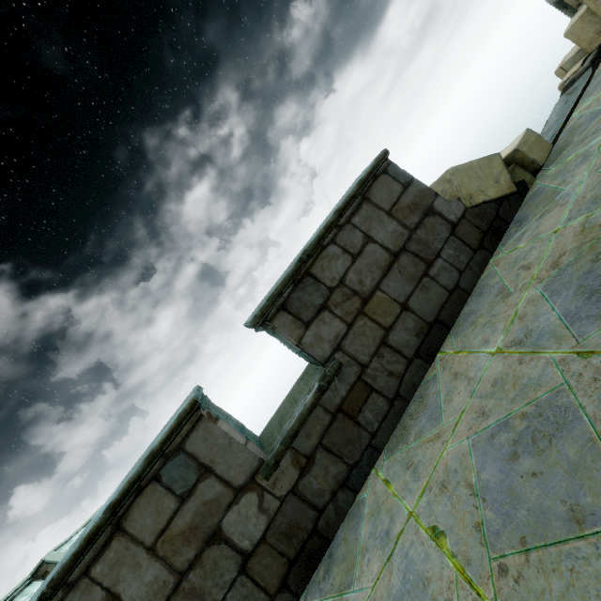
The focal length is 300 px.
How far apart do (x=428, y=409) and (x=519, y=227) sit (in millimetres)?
2133

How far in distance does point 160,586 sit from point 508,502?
250 cm

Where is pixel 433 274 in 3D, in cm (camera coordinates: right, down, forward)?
(136, -26, 308)

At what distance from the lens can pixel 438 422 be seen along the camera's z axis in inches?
88.1

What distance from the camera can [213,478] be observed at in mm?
2449

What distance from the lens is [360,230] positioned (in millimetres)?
3084

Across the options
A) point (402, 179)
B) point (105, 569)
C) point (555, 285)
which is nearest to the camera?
point (555, 285)

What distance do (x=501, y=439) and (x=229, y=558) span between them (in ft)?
7.17

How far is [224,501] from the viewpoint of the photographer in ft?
7.93

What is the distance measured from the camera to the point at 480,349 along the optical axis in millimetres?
2350

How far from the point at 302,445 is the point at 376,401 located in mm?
762

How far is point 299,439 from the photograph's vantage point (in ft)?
8.49

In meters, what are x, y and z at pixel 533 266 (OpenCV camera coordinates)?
(1.89, -0.28, 2.43)

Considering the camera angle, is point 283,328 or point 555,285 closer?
point 555,285

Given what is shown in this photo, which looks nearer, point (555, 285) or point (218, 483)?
point (555, 285)

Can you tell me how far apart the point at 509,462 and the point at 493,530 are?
0.33 m

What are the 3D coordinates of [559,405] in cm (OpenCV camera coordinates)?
(128, 52, 149)

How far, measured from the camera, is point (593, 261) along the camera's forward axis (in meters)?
1.90

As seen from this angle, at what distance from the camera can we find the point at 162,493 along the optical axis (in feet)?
7.80

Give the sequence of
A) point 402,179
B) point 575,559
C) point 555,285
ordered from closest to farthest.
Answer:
point 575,559
point 555,285
point 402,179

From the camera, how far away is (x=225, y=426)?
2.58 metres

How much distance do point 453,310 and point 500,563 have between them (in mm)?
2143
